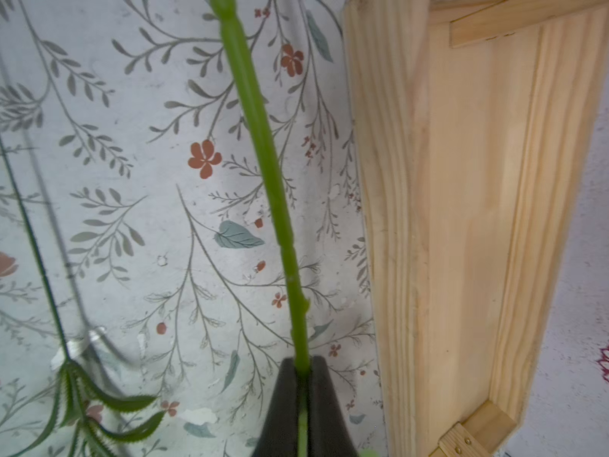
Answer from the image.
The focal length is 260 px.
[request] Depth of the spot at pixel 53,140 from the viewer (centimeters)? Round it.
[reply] 12 centimeters
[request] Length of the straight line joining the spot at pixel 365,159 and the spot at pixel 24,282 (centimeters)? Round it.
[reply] 20 centimeters
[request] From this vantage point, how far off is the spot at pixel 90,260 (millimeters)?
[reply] 137 millimeters
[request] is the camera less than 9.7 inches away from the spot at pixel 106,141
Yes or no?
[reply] yes
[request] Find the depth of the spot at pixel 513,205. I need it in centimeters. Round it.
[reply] 30 centimeters
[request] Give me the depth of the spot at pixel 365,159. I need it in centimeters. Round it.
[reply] 18 centimeters
